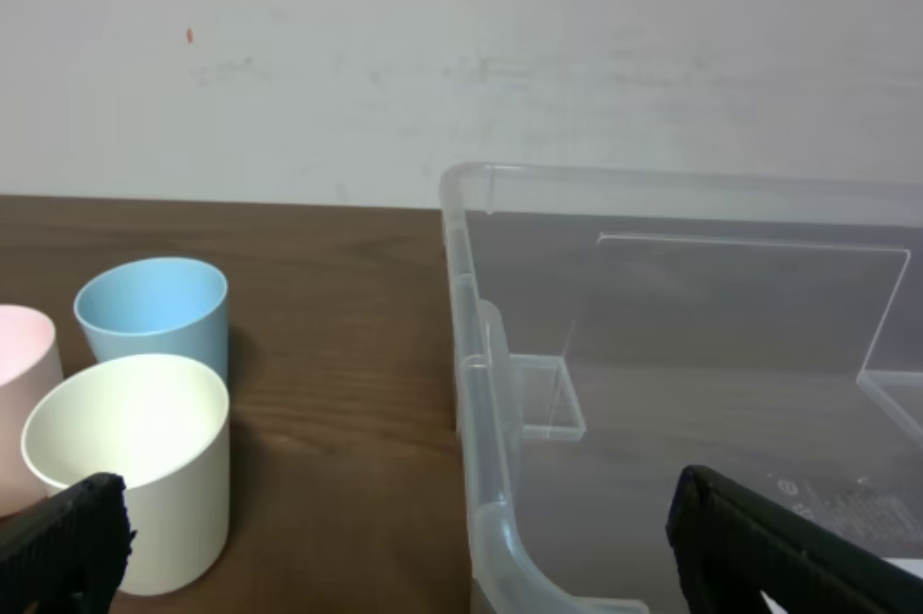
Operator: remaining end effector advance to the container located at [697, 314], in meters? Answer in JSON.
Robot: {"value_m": 0.256}
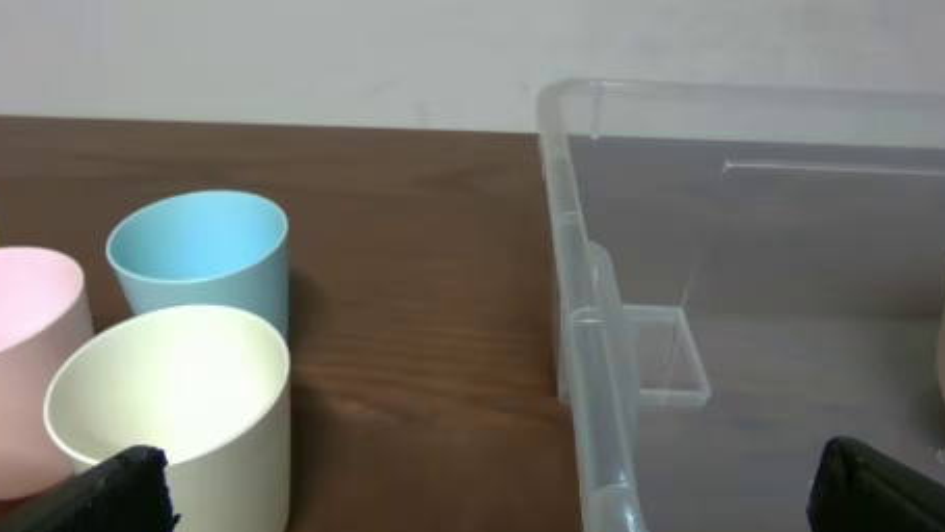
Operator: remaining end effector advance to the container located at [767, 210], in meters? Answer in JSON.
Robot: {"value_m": 0.251}
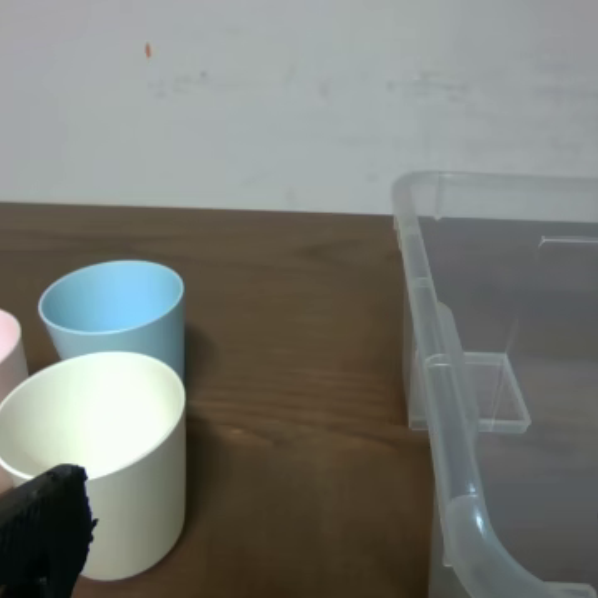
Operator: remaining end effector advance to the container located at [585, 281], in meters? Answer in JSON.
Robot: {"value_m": 0.252}
